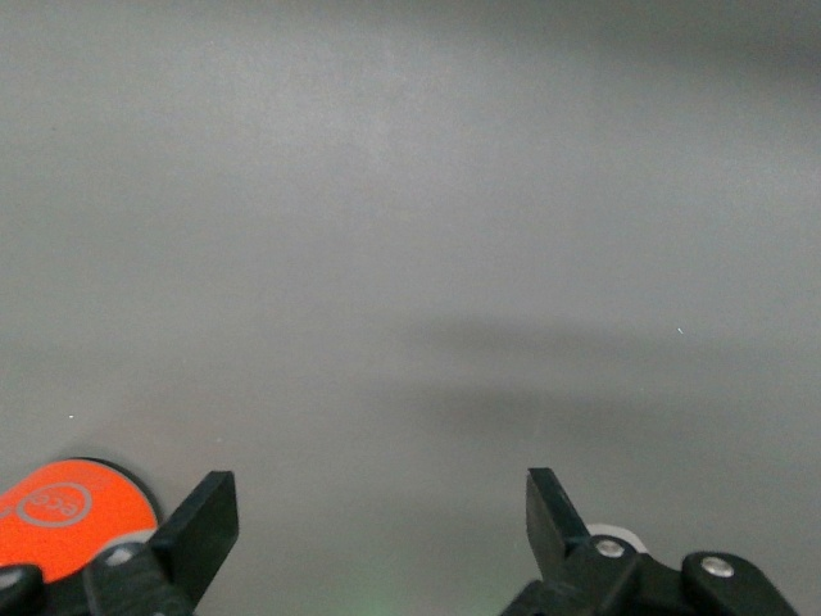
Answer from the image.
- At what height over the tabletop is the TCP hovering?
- I'd estimate 0.396 m.
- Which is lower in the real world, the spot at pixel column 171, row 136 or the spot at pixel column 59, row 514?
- The spot at pixel column 171, row 136 is lower.
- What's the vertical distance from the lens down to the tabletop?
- The camera is at 0.541 m.
